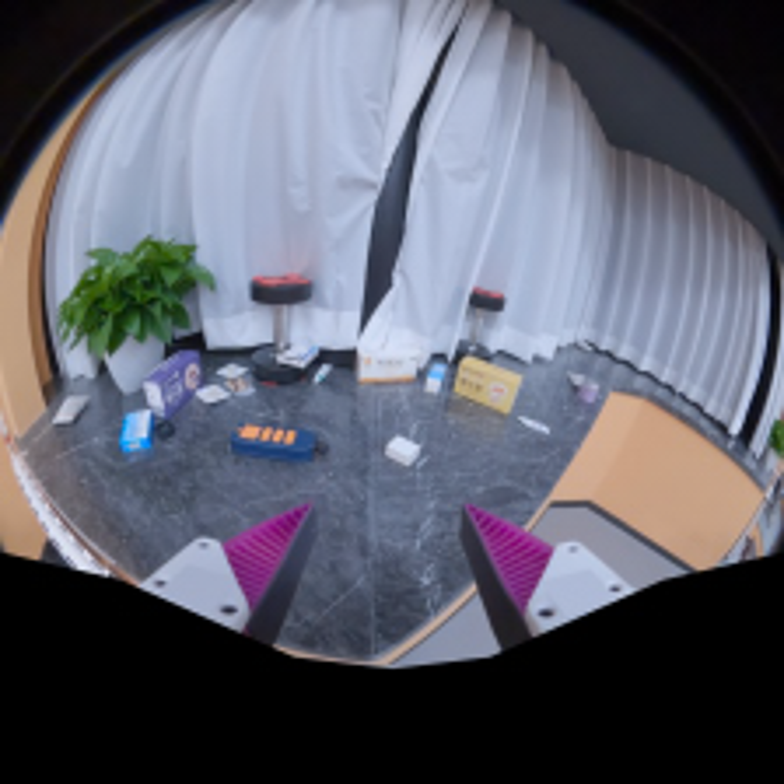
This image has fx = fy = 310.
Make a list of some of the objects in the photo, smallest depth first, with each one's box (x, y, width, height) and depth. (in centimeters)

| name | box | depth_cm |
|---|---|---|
| dark blue power strip | [231, 424, 87, 38] | 51.4 |
| purple box | [144, 350, 59, 70] | 55.4 |
| white small box | [385, 438, 35, 28] | 58.0 |
| black stool | [252, 273, 60, 112] | 65.7 |
| yellow box | [455, 357, 67, 56] | 80.0 |
| white curtain | [360, 0, 252, 360] | 80.5 |
| cardboard box | [357, 350, 63, 32] | 86.4 |
| black stool | [455, 287, 49, 77] | 94.4 |

